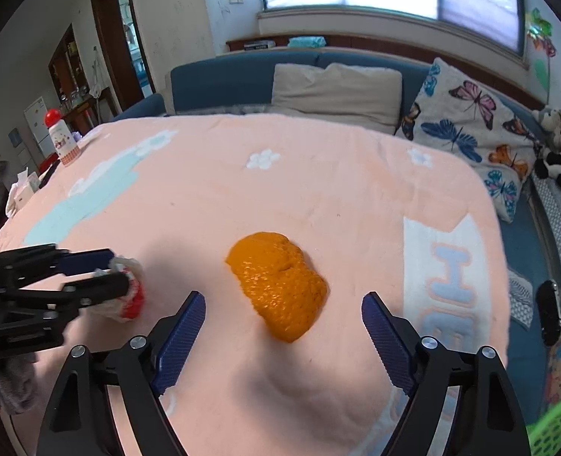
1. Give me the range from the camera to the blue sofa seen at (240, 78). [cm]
Looks like 106.7 cm.
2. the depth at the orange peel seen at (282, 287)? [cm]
15.2 cm or so.
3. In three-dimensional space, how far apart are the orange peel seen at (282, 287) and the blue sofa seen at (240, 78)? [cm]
~126.8 cm
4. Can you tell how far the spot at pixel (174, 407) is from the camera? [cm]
It's roughly 11.5 cm from the lens.
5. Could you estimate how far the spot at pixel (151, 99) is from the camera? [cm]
130.2 cm or so.
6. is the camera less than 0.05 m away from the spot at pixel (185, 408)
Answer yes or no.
no
